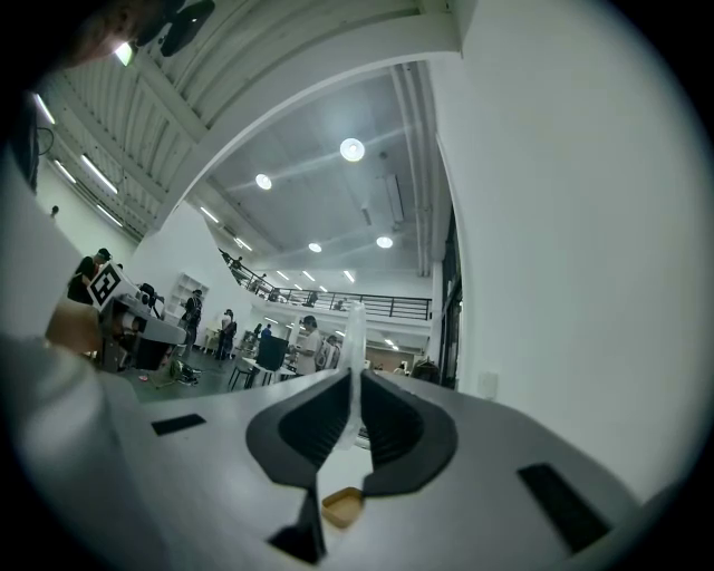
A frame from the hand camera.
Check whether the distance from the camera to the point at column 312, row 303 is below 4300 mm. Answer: No.
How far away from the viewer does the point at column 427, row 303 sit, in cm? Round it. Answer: Approx. 570 cm.
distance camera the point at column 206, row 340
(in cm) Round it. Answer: Approx. 386 cm.
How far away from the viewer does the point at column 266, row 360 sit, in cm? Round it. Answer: Approx. 211 cm.
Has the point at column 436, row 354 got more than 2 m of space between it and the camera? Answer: Yes.
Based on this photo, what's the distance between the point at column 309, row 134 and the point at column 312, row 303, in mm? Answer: Approx. 6231 mm.
